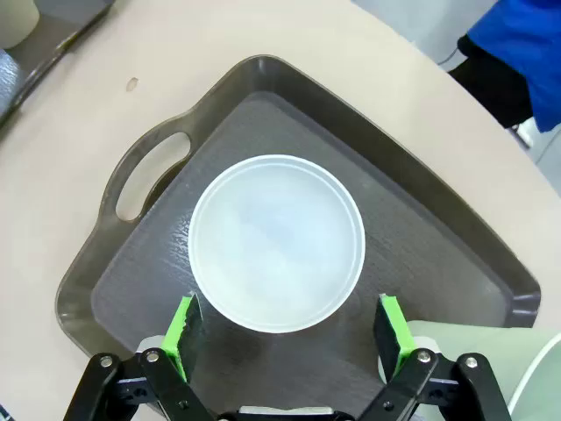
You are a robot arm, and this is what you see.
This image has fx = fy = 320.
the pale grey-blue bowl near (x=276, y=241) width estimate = 11 cm
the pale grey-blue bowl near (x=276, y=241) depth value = 24 cm
